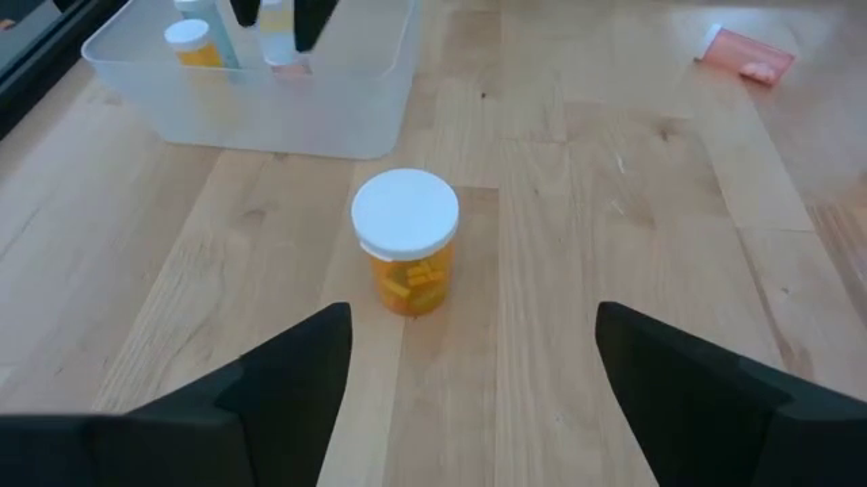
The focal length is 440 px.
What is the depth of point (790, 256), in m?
0.24
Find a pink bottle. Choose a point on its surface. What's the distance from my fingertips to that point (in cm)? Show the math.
Where the fingertips would meet: pixel (477, 324), depth ≈ 11.0 cm
Pink bottle: pixel (733, 52), depth ≈ 33.1 cm
Ahead = object depth - fingertip depth = 33.1 - 11.0 = 22.1 cm
Right of the fingertips ≈ 21.6 cm
Down from the fingertips ≈ -16.9 cm
Straight-line distance = √(ahead² + right² + down²) = √(22.1² + 21.6² + (-16.9)²) = 35.2 cm
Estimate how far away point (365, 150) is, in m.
0.28
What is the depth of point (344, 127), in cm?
26.6
